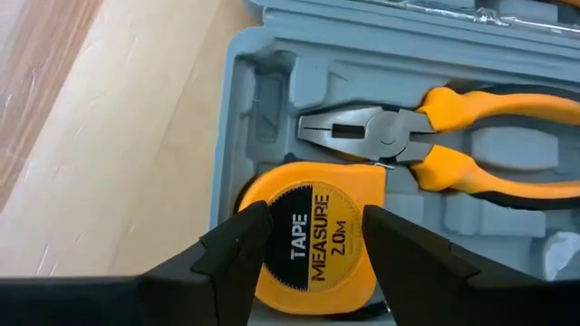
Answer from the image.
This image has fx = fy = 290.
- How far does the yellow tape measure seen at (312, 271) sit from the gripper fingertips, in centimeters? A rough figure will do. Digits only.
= 2
